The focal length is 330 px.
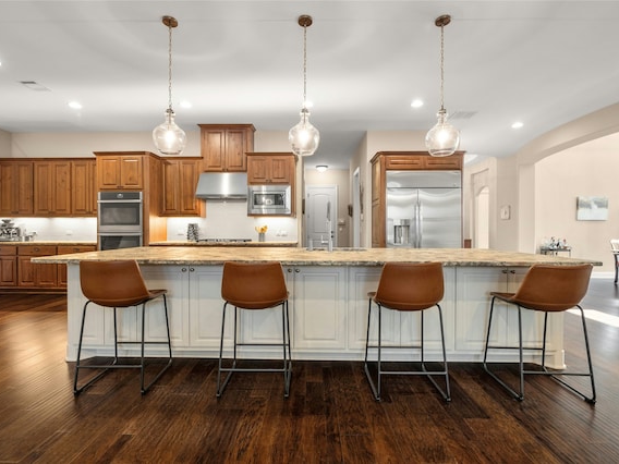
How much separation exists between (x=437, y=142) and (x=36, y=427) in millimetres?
3576

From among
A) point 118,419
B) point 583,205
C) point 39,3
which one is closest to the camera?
point 118,419

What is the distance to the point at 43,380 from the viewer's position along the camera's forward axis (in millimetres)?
2475

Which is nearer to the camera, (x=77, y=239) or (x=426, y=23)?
(x=426, y=23)

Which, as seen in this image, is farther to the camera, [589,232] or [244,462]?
[589,232]

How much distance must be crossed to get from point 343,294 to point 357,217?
16.9 feet

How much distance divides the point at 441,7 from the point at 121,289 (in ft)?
10.8

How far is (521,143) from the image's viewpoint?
23.0 feet

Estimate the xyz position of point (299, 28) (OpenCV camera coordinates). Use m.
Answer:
(-0.09, -1.82, 2.95)

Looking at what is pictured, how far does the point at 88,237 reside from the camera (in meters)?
6.06

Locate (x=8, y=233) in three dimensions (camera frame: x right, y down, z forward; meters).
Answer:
(-5.33, 0.03, 5.78)

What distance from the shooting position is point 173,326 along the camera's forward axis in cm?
278

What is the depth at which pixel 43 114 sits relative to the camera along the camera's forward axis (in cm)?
510

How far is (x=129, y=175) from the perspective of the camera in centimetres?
538

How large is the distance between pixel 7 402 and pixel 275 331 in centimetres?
183

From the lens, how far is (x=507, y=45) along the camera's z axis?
3.24m

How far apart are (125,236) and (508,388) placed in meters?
5.41

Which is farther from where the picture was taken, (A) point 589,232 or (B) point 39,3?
(A) point 589,232

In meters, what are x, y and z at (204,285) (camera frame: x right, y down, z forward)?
(-0.89, 0.45, 2.77)

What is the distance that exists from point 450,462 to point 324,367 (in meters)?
1.20

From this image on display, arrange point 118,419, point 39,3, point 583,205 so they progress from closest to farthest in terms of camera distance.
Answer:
point 118,419
point 39,3
point 583,205

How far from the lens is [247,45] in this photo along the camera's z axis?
3.20 meters

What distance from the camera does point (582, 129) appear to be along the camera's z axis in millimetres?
5626
